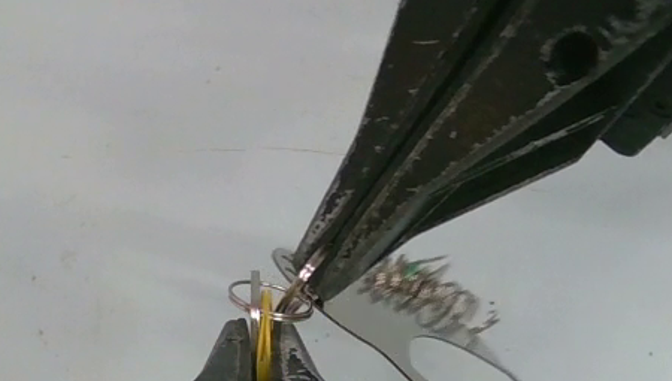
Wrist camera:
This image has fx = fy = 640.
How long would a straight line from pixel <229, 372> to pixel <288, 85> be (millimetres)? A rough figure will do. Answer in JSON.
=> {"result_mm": 390}
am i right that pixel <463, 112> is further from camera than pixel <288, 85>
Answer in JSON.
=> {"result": false}
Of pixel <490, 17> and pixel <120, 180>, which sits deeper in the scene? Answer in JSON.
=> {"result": "pixel <120, 180>"}
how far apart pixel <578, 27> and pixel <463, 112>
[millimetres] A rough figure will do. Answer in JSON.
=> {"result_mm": 24}
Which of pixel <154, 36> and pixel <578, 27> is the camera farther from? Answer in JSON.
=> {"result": "pixel <154, 36>"}
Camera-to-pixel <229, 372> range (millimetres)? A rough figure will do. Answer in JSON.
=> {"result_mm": 103}
